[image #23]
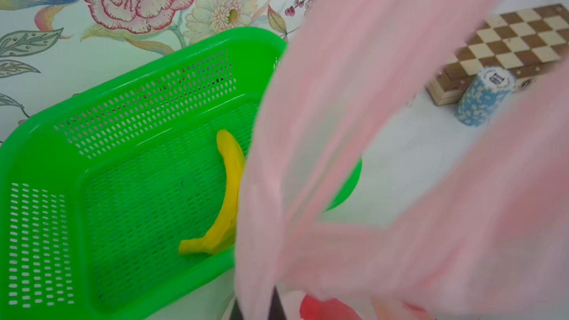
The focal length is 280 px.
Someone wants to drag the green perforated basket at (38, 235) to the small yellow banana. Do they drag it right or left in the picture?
right
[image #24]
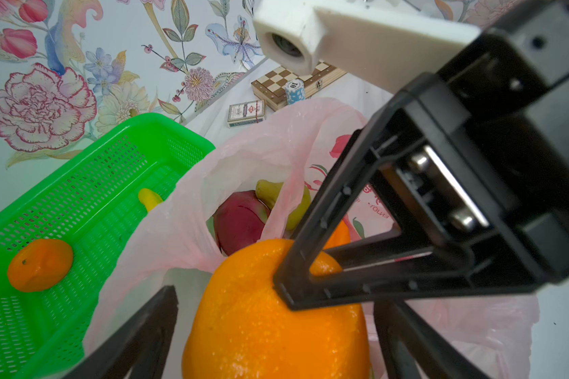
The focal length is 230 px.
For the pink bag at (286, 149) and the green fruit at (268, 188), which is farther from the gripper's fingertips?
green fruit
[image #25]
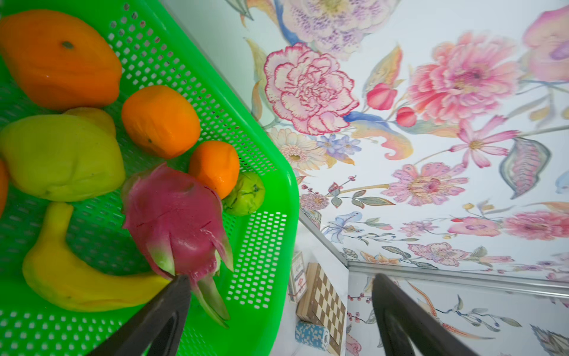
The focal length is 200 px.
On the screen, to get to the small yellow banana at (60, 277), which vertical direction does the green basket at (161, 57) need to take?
down
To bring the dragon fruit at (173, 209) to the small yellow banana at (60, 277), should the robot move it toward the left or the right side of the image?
left
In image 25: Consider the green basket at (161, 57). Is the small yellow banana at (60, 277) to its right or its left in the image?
left
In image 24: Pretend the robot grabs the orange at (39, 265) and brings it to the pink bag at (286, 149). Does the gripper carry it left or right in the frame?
right
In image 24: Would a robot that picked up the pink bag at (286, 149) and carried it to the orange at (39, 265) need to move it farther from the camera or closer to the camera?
farther
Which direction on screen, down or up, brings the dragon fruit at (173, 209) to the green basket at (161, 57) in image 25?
up
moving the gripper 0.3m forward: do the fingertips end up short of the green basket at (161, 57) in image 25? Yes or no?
no
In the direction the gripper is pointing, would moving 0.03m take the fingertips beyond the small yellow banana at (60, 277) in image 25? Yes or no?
no
